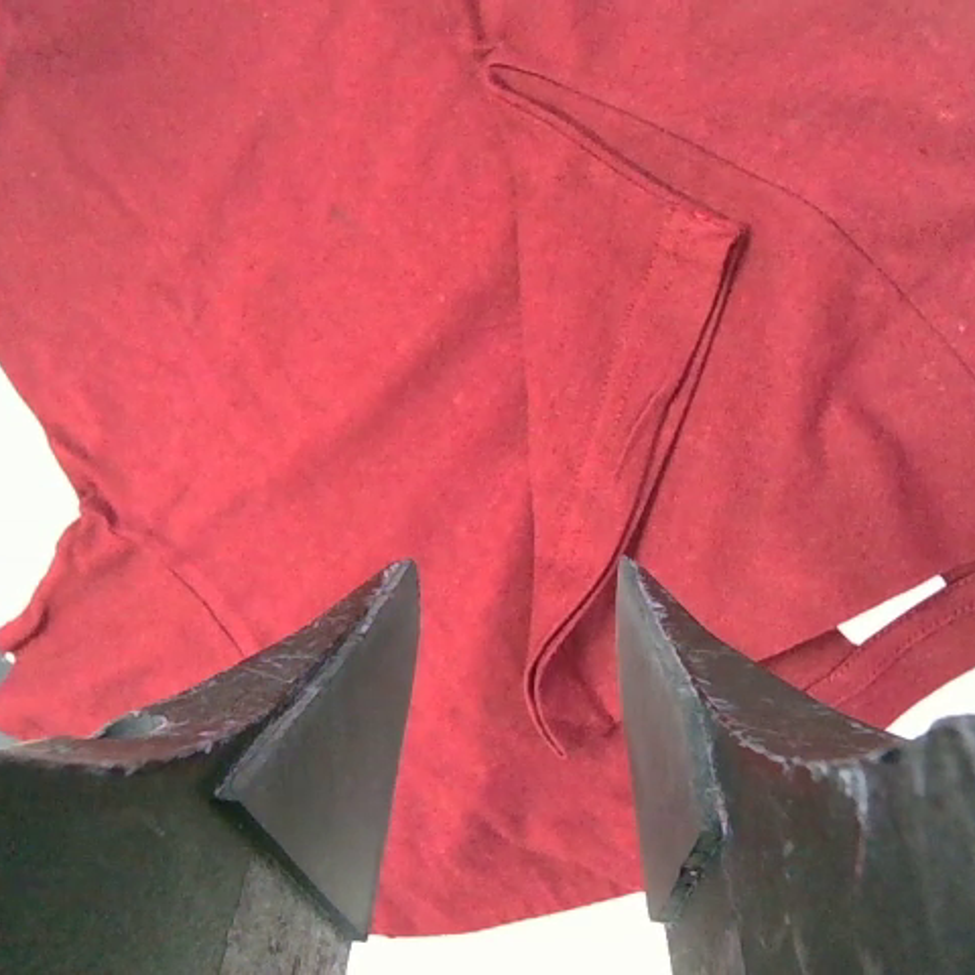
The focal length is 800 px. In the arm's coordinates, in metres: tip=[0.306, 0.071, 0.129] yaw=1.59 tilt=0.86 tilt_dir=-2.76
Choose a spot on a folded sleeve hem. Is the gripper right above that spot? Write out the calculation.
Folded sleeve hem: pixel (636, 407)
Spot straight below the gripper: (669, 512)
Offset right in the picture ≈ -0.010 m
Offset up in the picture ≈ 0.034 m
Picture right, in the arm's axes = (cos(yaw), sin(yaw)) = (cos(1.59), sin(1.59)) = (-0.019, 1.000)
Picture up, in the arm's axes = (-sin(yaw), cos(yaw)) = (-1.000, -0.019)
Move = offset right × picture right + offset up × picture up = -0.010 × (-0.019, 1.000) + 0.034 × (-1.000, -0.019) = (-0.034, -0.011) m
Target = tip + move = (0.306, 0.071) + (-0.034, -0.011) = (0.272, 0.060) m
Length of the move = √((-0.034)² + (-0.011)²) = 0.036 m
Lined up (within 0.02 m)? 0.036 ≥ 0.02, so no
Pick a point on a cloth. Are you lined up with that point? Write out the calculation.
Cloth: pixel (265, 265)
Spot straight below the gripper: (669, 512)
Offset right in the picture ≈ -0.159 m
Offset up in the picture ≈ 0.090 m
Picture right, in the arm's axes = (cos(yaw), sin(yaw)) = (cos(1.59), sin(1.59)) = (-0.019, 1.000)
Picture up, in the arm's axes = (-sin(yaw), cos(yaw)) = (-1.000, -0.019)
Move = offset right × picture right + offset up × picture up = -0.159 × (-0.019, 1.000) + 0.090 × (-1.000, -0.019) = (-0.087, -0.161) m
Target = tip + move = (0.306, 0.071) + (-0.087, -0.161) = (0.219, -0.090) m
Length of the move = √((-0.087)² + (-0.161)²) = 0.183 m
Lined up (within 0.02 m)? 0.183 ≥ 0.02, so no
